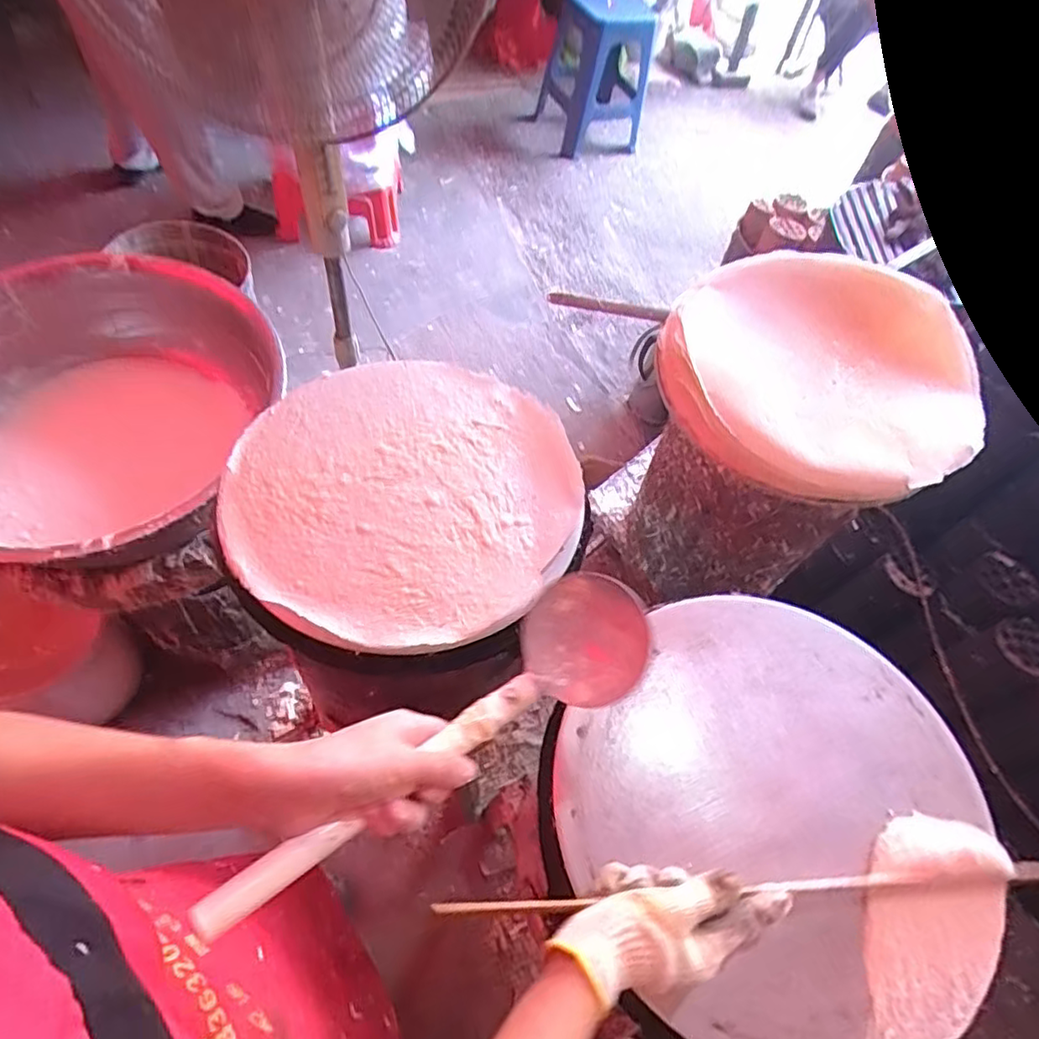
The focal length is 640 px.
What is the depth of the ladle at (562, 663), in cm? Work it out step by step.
Opposite edges: (209, 941), (614, 579)
Real span ≈ 34.7 cm
Span in pixels = sqrt((614 - 209)^2 + (941 - 579)^2) = 543 px
Distance = focal length * real span / span in pixels = 640 * 34.7 / 543 = 40.9 cm
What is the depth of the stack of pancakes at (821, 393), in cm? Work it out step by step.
Opposite edges: (656, 377), (979, 377)
Real span ≈ 40.4 cm
Span in pixels = 979 - 656 = 323 px
Distance = focal length * real span / span in pixels = 640 * 40.4 / 323 = 80.0 cm
